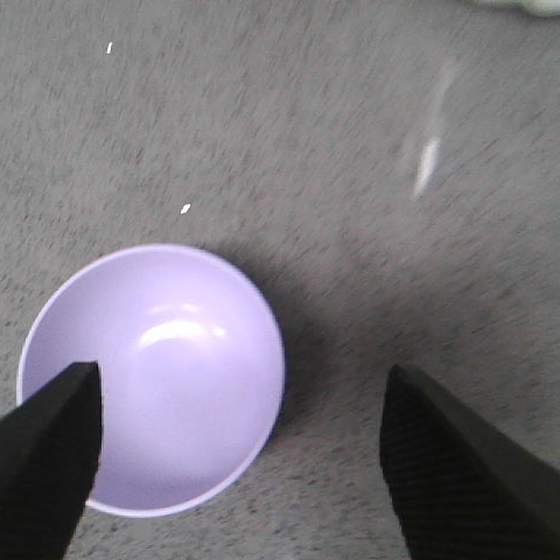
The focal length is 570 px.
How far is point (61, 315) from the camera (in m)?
0.295
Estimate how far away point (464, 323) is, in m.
0.315
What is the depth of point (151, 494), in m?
0.266
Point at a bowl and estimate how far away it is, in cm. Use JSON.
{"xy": [181, 333], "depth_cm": 32.3}
